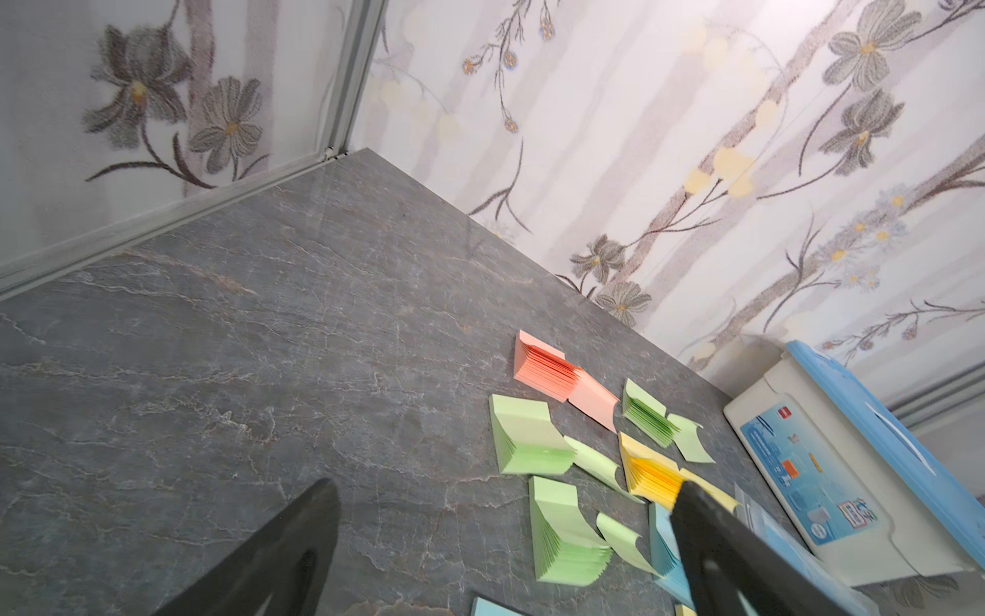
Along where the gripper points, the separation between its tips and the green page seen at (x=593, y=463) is 212 mm.
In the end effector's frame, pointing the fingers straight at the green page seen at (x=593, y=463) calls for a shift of 107 mm to the right and 240 mm down.
